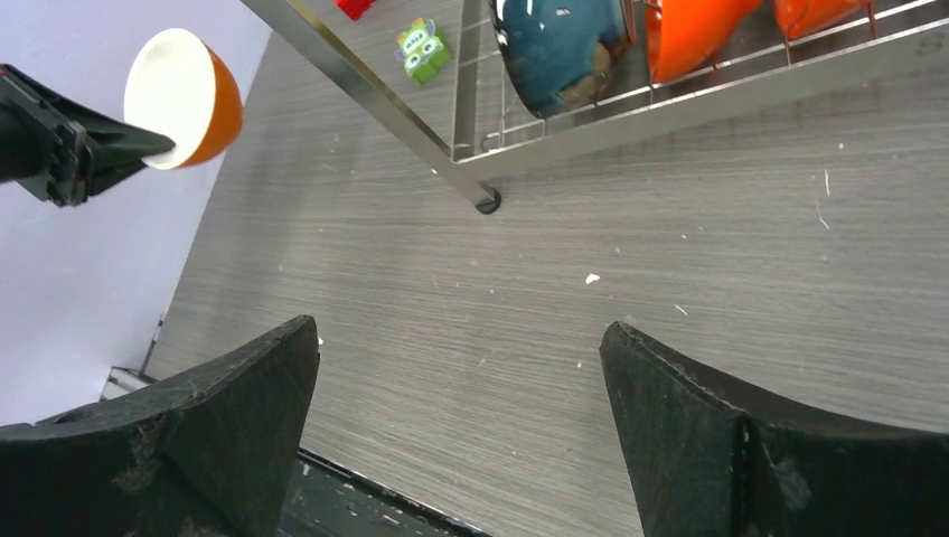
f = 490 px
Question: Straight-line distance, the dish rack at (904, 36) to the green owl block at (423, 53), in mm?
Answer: Close to 393 mm.

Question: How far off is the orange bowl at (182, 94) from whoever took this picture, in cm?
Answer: Estimated at 43.1 cm.

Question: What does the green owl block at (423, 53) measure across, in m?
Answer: I'd estimate 0.051 m.

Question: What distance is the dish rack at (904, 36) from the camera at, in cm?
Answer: Approximately 22.4 cm.

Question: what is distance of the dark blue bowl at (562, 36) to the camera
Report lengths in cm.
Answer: 27.3 cm from the camera.

